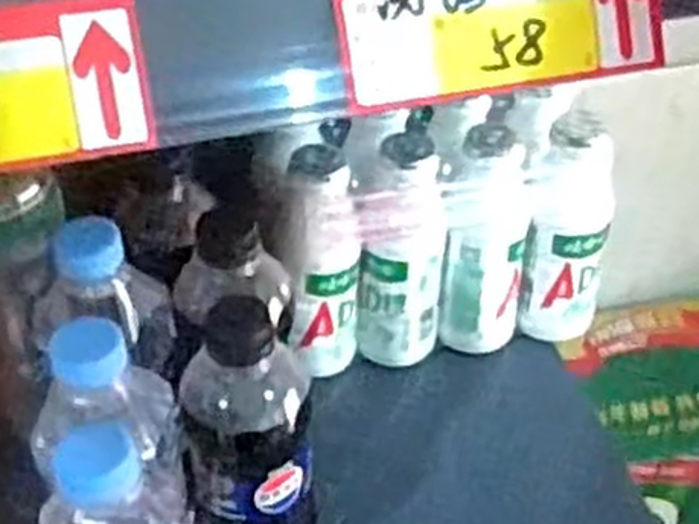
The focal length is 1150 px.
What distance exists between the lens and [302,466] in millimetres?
570

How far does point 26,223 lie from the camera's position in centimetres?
55.8

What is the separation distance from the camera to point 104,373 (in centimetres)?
49.3

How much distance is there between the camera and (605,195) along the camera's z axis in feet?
2.163

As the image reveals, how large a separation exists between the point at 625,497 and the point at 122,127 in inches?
17.13

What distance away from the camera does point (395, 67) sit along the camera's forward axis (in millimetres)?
296

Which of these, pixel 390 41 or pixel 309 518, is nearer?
pixel 390 41

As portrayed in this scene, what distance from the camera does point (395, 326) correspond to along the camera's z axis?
0.678 meters

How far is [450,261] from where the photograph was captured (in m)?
0.673

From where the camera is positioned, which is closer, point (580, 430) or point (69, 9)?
point (69, 9)

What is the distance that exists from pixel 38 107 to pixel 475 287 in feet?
1.415

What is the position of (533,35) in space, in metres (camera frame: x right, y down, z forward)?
(0.049, -0.060, 0.303)

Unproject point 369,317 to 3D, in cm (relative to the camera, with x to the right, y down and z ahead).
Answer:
(1.2, 3.3, 68.4)

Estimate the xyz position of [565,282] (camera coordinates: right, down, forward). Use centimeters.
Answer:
(12.9, 1.2, 68.2)

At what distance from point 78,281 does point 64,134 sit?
283 mm

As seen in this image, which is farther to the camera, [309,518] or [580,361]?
[580,361]

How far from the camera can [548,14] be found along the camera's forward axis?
304mm

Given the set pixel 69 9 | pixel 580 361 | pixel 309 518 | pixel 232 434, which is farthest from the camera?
pixel 580 361

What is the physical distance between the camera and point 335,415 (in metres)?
0.665

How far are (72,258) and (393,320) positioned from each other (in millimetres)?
206

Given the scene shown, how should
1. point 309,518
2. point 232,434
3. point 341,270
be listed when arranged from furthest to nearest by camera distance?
1. point 341,270
2. point 309,518
3. point 232,434

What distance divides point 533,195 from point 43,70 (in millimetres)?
417

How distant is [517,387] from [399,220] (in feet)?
0.434
